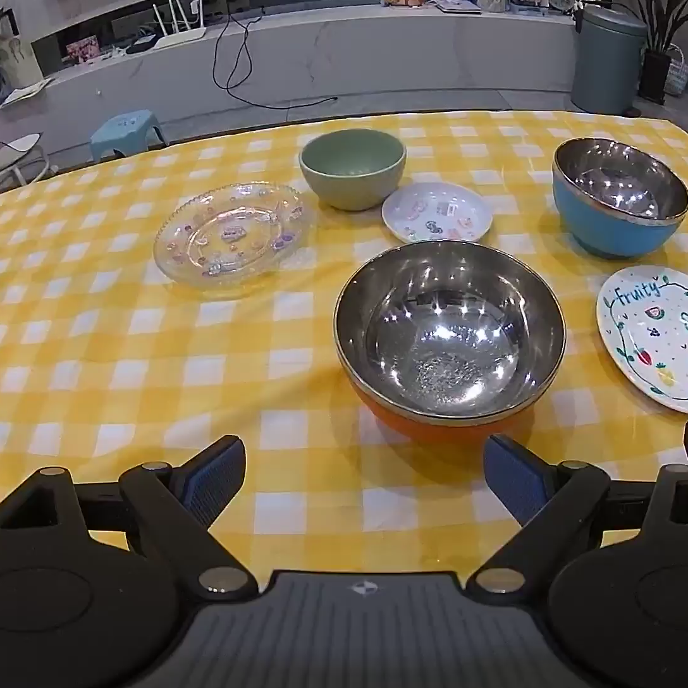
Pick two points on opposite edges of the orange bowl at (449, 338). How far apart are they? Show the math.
Actual size: about 12.7 cm
Edge pixels: (333, 322), (565, 343)
Size in the image = sqrt((565 - 333)^2 + (343 - 322)^2) = 233 px
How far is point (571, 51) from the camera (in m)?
1.452
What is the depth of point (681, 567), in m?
0.053
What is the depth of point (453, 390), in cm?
27.3
